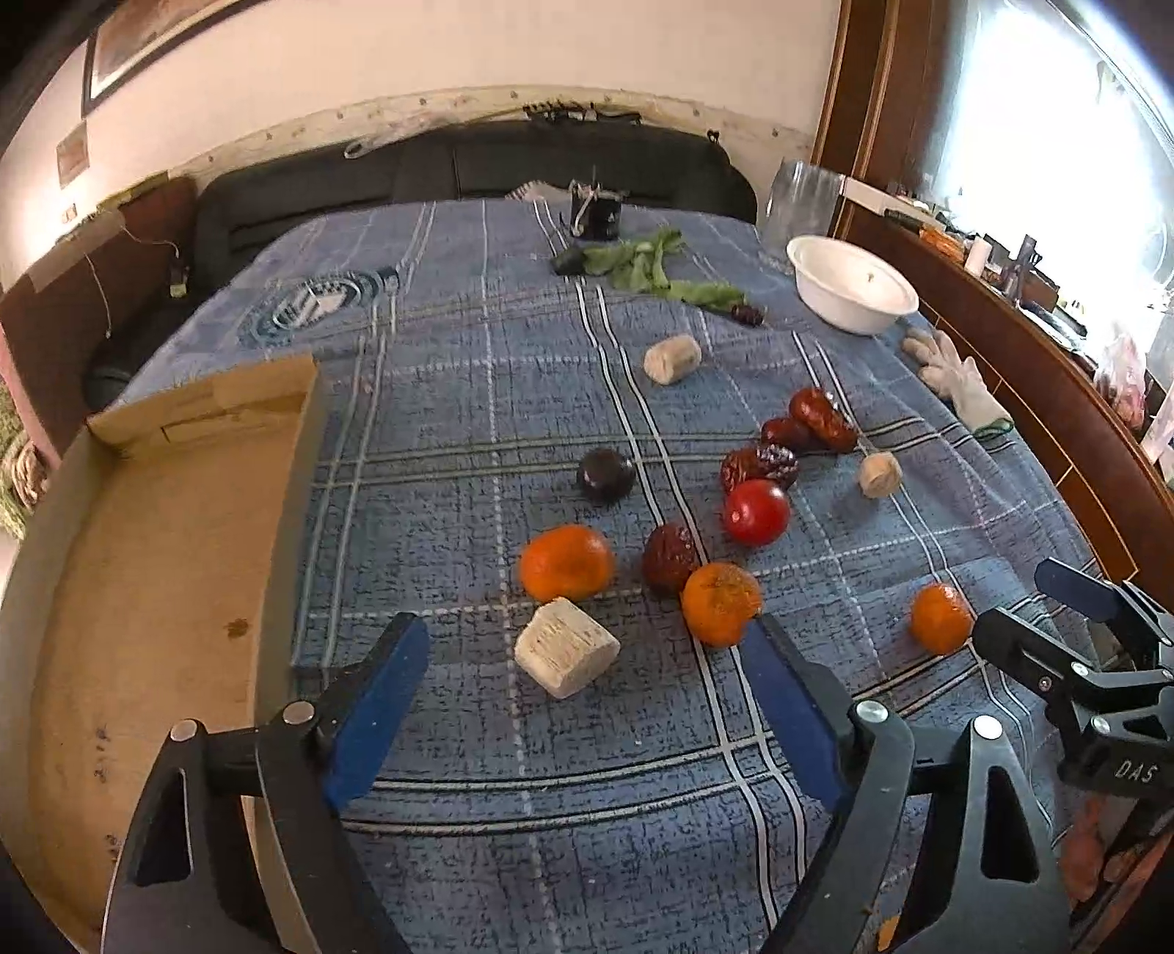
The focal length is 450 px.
<question>Turn the picture a quarter turn counterclockwise: would the pale cut block located at x=567, y=657 be below or above the red tomato located at x=756, y=512?</question>
<answer>Below</answer>
<question>Viewed from the camera, which direction does the red tomato located at x=756, y=512 move if it trades places with the pale cut block located at x=567, y=657: left or right?</question>
<answer>Left</answer>
<question>To make 'the pale cut block located at x=567, y=657 is ___ the camera than the dark round fruit located at x=606, y=475' true, which would you put in the blank, closer to or farther from?</question>
<answer>Closer to</answer>
